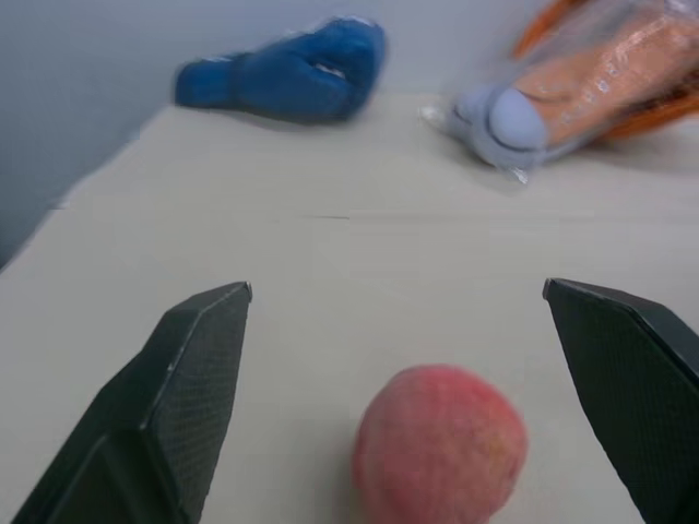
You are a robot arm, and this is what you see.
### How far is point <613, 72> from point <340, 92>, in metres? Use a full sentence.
Taking depth into account, point <613, 72> and point <340, 92> are 0.304 m apart.

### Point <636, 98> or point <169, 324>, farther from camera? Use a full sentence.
Depth comparison of point <636, 98> and point <169, 324>: the farther is point <636, 98>.

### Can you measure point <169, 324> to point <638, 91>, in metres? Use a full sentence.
As the crow flies, point <169, 324> to point <638, 91> is 0.550 m.

